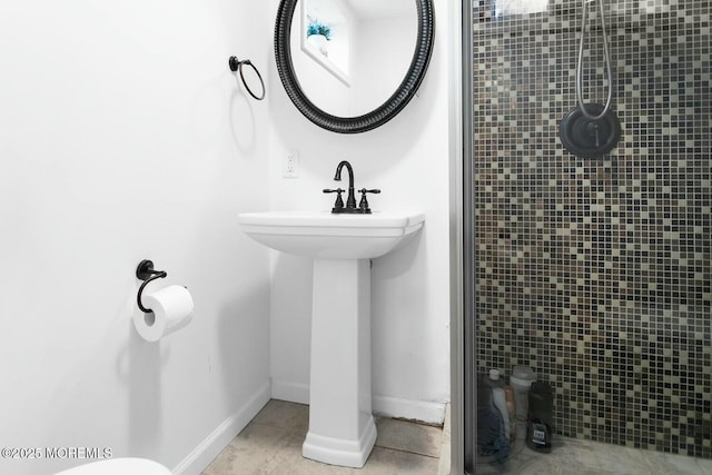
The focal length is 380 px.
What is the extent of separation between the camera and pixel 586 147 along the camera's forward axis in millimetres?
1062

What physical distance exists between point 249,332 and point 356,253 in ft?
2.34

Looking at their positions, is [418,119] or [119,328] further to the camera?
[418,119]

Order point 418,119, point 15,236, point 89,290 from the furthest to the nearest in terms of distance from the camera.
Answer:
1. point 418,119
2. point 89,290
3. point 15,236

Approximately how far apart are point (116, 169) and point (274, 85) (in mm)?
976

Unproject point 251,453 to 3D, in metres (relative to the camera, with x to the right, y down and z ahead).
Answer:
(-0.39, 0.81, 1.44)

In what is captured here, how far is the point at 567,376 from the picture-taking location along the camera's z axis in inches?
43.8

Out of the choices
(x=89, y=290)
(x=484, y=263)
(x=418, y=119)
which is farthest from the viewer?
(x=418, y=119)

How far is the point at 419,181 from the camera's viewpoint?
1638 millimetres

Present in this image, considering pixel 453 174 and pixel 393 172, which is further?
pixel 393 172

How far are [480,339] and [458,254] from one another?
10.7 inches

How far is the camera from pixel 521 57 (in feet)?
3.59

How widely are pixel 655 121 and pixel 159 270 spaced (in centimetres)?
146

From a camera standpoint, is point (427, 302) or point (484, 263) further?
point (427, 302)

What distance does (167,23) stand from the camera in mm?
1212

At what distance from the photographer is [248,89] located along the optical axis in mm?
1573

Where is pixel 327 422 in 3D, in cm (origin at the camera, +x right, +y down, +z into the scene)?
(-10, 68, 142)

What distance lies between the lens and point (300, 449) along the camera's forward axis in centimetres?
146

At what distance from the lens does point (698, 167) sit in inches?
38.4

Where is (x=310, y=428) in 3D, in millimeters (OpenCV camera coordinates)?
(-170, 721, 1450)

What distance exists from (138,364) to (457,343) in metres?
0.95

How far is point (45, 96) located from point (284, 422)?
142cm

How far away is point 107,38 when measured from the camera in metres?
1.01
